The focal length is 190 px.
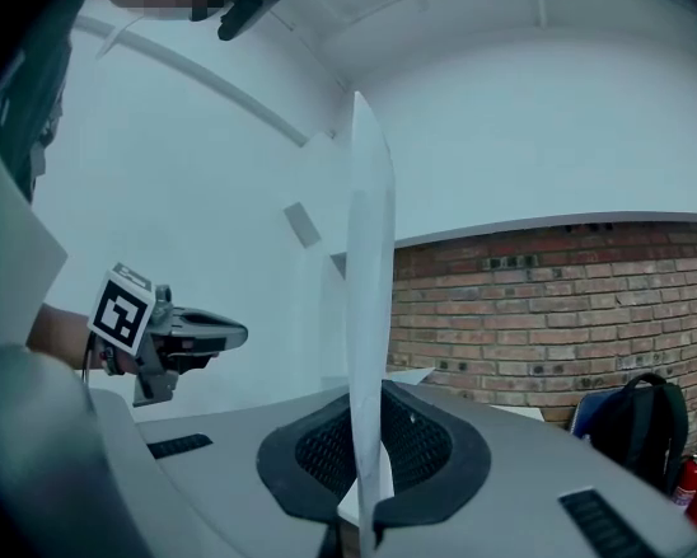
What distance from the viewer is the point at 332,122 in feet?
3.988

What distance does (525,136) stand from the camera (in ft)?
1.463

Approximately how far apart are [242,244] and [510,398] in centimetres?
125.3

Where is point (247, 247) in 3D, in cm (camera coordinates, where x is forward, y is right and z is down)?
(83.3, -45.9, -14.5)

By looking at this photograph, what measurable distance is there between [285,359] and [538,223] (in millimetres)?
1212

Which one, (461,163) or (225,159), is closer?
(461,163)

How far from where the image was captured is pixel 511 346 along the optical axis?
0.516 m

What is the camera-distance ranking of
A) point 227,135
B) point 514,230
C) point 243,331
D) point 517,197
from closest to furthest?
point 243,331
point 517,197
point 514,230
point 227,135

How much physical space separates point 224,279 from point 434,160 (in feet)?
3.297

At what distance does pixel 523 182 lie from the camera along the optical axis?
0.456 meters

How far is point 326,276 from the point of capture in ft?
3.199

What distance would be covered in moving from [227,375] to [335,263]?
72.8cm

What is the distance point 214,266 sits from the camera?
0.721m

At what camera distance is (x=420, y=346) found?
0.752m

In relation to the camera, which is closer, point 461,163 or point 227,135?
point 461,163

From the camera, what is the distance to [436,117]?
71.4 centimetres

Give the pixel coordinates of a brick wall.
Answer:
(574,308)

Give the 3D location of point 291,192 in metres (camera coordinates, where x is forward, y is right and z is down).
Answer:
(1.028, -0.324, -0.482)
